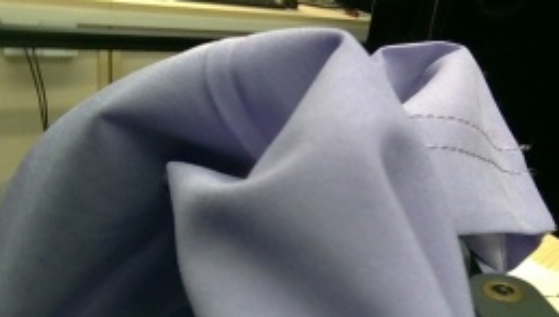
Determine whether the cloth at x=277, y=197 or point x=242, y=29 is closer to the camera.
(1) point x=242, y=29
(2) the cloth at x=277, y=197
2
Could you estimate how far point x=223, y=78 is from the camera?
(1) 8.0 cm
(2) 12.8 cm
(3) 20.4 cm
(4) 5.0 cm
1
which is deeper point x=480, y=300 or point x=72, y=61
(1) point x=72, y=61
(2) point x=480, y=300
1
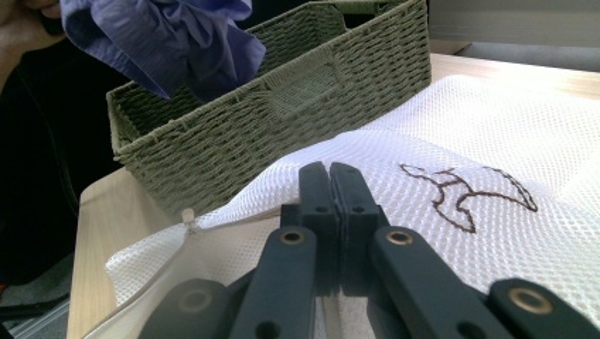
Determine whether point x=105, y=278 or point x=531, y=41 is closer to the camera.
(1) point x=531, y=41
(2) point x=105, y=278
2
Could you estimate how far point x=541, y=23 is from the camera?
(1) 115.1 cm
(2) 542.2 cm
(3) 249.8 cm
1
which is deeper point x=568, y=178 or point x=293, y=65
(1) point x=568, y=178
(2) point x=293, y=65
2
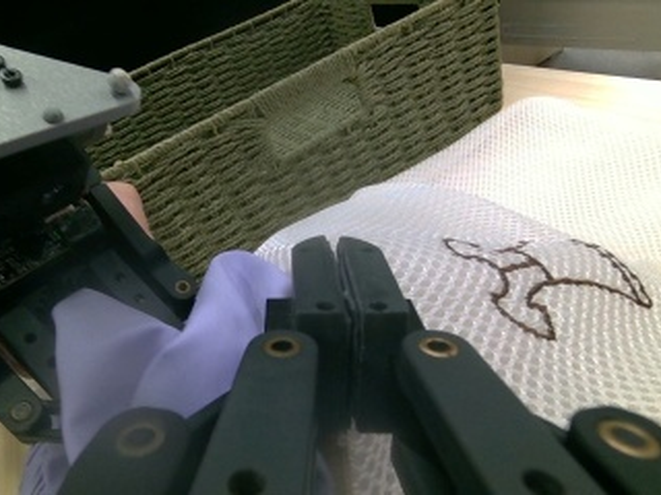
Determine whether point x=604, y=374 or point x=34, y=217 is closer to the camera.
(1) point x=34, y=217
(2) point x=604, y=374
1
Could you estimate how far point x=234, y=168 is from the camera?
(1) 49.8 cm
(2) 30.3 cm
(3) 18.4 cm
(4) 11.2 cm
2
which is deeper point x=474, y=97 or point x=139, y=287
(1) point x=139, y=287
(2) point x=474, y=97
2
